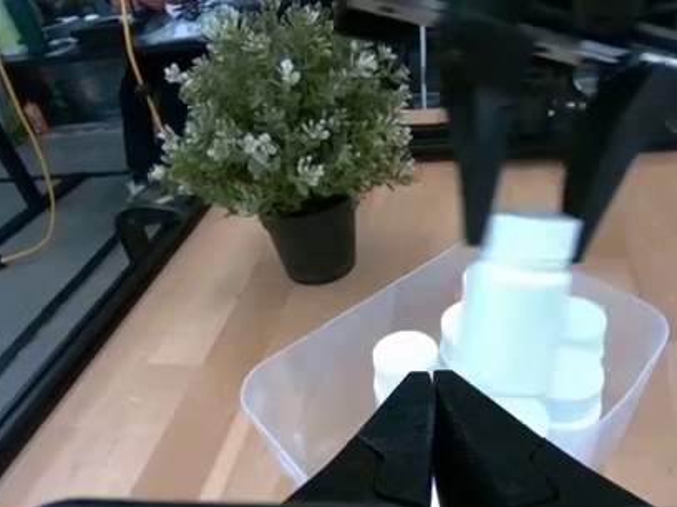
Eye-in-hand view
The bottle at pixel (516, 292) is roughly 39 millimeters across.
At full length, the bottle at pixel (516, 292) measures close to 72 millimeters.
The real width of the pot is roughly 67 millimeters.
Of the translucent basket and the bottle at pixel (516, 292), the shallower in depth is the bottle.
